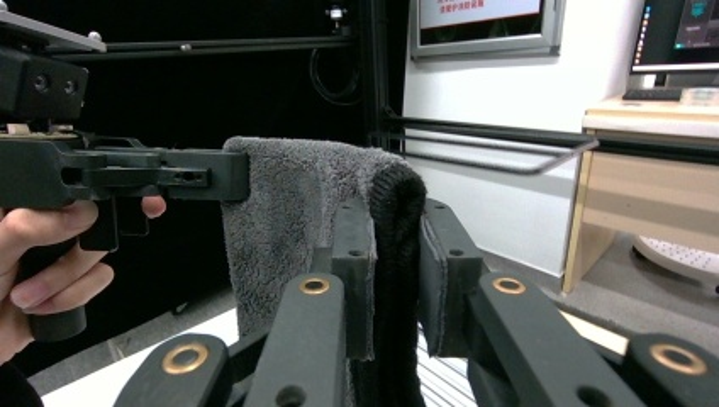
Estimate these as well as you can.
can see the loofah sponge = N
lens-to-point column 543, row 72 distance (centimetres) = 127
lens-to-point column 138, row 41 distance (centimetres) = 101
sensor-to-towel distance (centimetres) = 16
